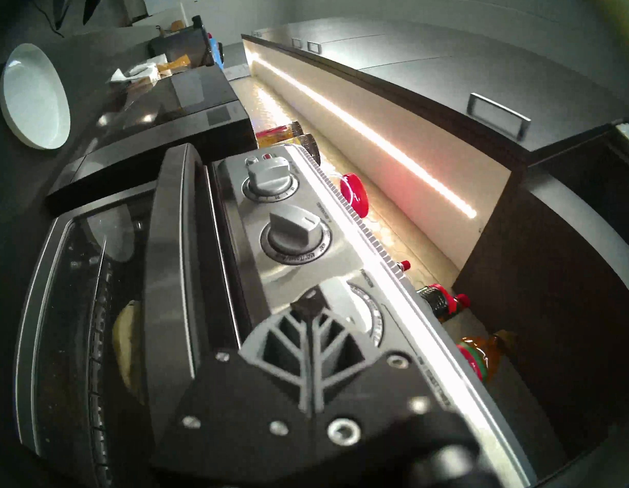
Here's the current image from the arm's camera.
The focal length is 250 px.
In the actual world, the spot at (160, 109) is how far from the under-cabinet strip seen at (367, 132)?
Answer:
0.514 m
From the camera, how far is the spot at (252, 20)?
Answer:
3.710 m
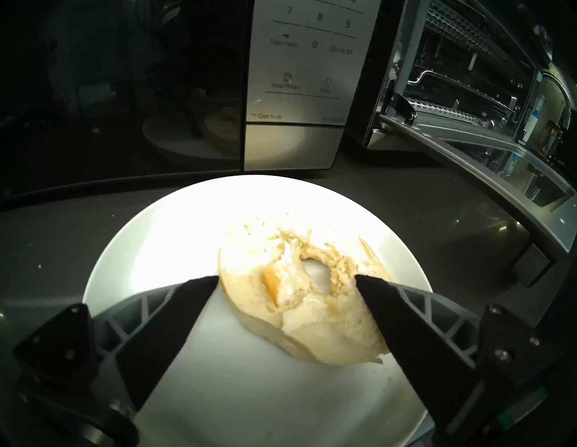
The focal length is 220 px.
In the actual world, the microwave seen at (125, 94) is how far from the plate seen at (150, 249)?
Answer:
0.098 m
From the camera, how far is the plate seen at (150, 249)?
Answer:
0.120 m
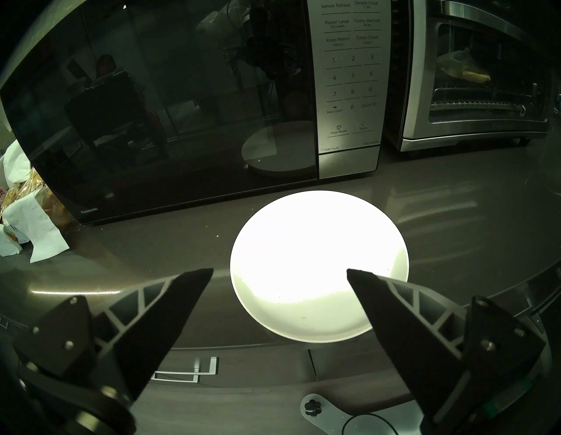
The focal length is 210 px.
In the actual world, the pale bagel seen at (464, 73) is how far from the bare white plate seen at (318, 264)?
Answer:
0.346 m
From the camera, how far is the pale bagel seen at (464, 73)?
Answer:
0.241 m
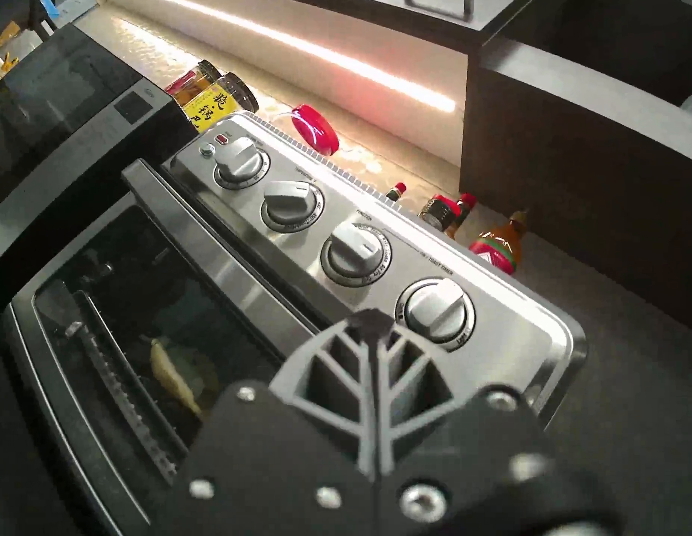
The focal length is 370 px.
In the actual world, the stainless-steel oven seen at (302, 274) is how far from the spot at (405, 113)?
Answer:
0.527 m
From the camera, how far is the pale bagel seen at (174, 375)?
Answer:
0.294 m
